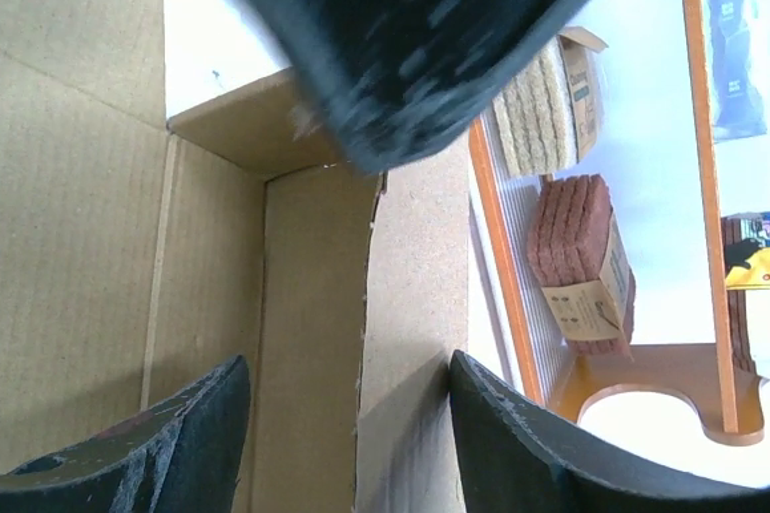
Q1. If the gripper were to line up with the cardboard at (121, 253), would it shift left or right?
A1. To bring the tool in line with the cardboard at (121, 253), nudge it left.

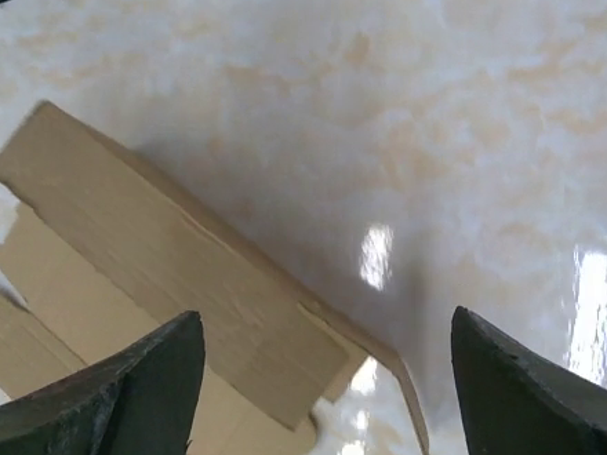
Q2. If the gripper were to line up with the cardboard at (18, 352), would it shift left or right?
A2. To bring the tool in line with the cardboard at (18, 352), nudge it left.

